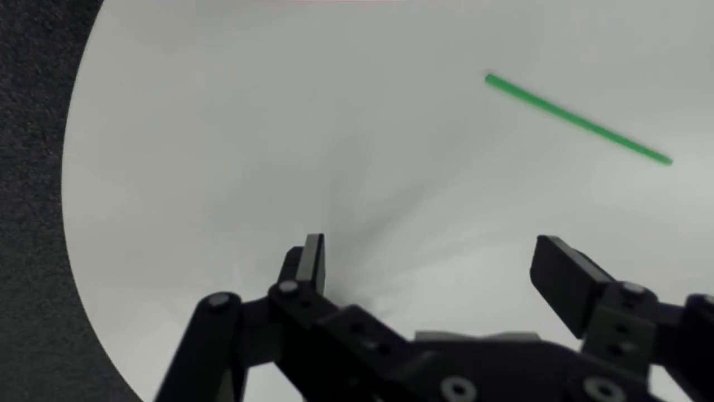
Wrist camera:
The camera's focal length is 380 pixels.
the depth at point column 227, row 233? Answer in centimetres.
43.8 centimetres.
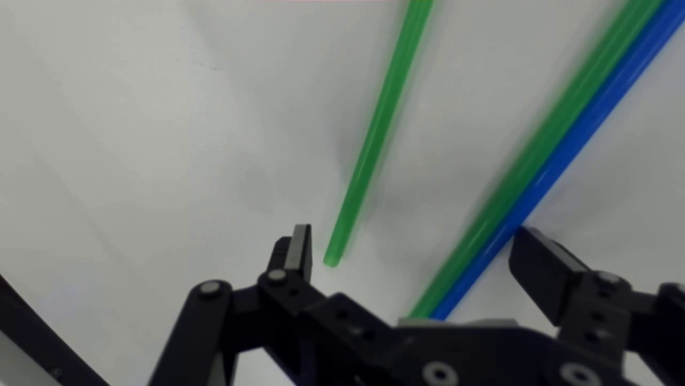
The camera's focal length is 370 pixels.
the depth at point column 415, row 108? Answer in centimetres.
14.2 centimetres.
